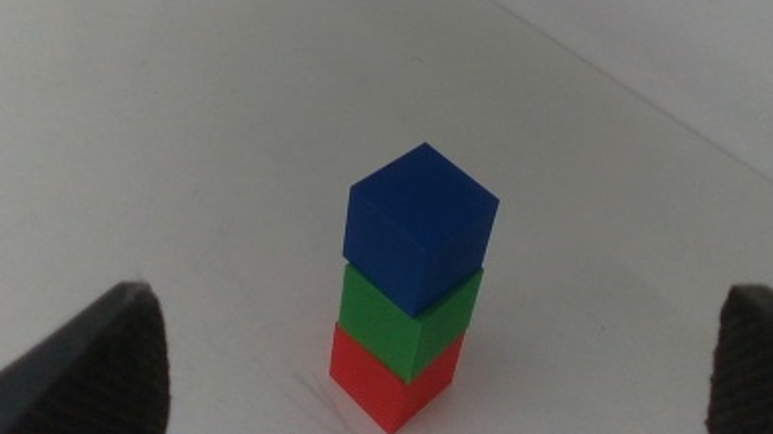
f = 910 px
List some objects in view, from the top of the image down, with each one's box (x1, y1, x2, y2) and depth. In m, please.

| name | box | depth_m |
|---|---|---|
| blue cube | [343, 143, 498, 317] | 0.402 |
| green cube | [339, 263, 484, 384] | 0.443 |
| red cube | [329, 325, 464, 434] | 0.478 |

